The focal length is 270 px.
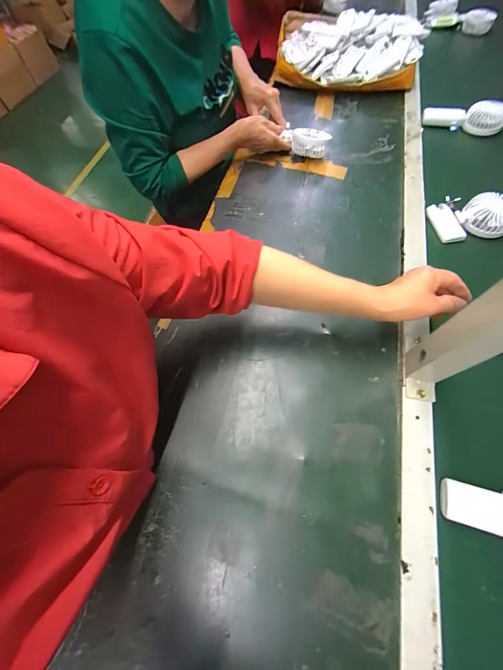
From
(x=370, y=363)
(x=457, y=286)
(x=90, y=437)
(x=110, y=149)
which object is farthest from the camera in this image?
(x=110, y=149)

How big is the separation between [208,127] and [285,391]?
56.0 centimetres

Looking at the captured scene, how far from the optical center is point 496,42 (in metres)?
0.860

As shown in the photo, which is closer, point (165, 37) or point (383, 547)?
point (383, 547)

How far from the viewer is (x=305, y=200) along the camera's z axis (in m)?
0.575

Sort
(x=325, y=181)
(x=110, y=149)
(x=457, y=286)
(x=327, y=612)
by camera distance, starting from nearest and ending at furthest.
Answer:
(x=327, y=612) < (x=457, y=286) < (x=325, y=181) < (x=110, y=149)

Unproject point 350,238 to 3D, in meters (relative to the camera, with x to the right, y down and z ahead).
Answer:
(0.196, -0.193, 0.527)

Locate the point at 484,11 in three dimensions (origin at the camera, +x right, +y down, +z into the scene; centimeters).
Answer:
(75.3, -104.5, 81.1)

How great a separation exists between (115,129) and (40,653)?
0.655 metres

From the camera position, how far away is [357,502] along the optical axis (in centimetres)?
35.4

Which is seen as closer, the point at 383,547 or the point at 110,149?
the point at 383,547

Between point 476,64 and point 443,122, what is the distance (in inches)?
24.03

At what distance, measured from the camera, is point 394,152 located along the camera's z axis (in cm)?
62.5

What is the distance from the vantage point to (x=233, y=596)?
0.322 meters

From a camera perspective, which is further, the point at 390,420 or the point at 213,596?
the point at 390,420

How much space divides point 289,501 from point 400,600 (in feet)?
0.482

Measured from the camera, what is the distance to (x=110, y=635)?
31.5cm

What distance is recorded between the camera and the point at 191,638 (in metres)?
0.311

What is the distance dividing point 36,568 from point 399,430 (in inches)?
15.48

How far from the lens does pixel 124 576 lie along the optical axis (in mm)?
335

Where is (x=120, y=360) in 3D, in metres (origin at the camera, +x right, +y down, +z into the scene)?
(-0.110, 0.020, 0.235)

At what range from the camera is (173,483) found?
14.57 inches

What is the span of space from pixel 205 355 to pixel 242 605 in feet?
0.980
